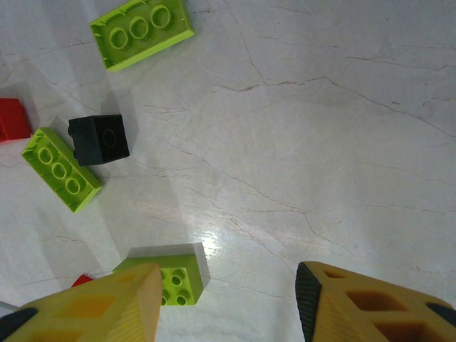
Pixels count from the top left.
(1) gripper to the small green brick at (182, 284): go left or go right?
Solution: Left.
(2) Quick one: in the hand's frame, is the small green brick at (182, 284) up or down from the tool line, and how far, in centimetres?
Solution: 8.9 cm down.
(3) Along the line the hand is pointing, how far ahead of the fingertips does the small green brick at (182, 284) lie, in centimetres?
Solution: About 7.6 cm.
